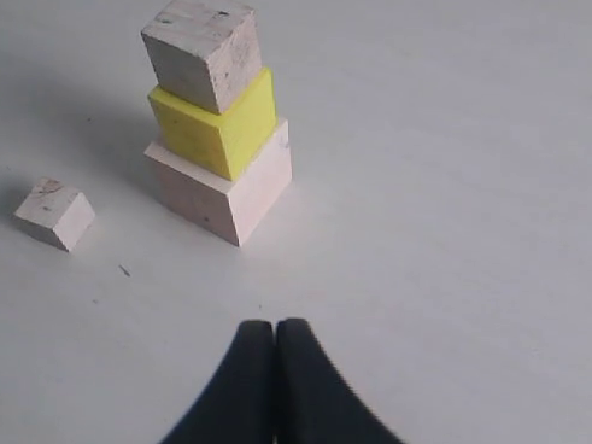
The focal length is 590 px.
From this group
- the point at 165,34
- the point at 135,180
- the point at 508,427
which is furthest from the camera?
the point at 135,180

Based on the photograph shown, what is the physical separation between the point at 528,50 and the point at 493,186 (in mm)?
171

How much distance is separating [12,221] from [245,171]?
0.234 metres

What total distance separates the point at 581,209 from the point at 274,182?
9.82 inches

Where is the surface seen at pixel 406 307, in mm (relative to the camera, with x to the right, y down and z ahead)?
(84, 64, 459)

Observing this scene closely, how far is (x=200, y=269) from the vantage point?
486 millimetres

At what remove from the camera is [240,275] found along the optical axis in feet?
1.578

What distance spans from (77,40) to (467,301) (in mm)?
484

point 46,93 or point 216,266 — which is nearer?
point 216,266

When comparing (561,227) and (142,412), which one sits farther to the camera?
(561,227)

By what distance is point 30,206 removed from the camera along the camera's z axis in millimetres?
482

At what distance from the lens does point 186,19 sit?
35.6 cm

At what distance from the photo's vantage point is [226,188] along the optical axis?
0.429 metres

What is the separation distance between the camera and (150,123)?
0.572 metres

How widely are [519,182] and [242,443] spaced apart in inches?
19.00

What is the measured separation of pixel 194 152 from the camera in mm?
426

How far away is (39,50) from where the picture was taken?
0.634 m

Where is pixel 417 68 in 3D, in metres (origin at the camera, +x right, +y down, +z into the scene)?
(0.120, -0.152, 0.588)

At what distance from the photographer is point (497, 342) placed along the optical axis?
442 millimetres

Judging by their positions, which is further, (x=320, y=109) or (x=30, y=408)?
(x=320, y=109)

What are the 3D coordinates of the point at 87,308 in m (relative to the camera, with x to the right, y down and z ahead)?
(-0.167, 0.069, 0.474)

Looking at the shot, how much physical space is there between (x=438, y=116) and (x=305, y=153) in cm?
12.8

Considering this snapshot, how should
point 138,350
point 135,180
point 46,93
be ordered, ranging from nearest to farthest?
point 138,350, point 135,180, point 46,93
